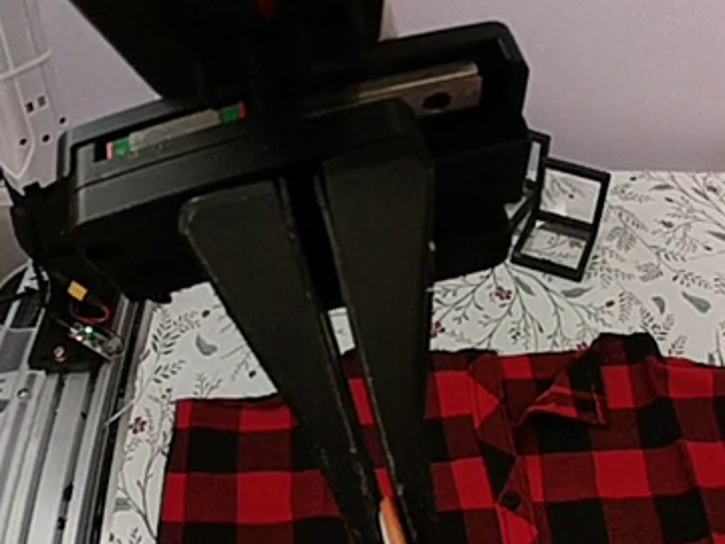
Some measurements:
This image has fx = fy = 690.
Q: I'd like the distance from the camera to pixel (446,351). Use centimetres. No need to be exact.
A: 54cm
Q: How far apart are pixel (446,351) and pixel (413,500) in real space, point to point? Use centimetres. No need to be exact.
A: 43cm
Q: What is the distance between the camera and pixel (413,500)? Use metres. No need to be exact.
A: 0.12m
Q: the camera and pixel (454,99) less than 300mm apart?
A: yes
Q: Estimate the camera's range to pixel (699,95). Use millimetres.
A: 742mm
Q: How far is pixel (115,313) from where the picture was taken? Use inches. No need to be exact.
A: 23in
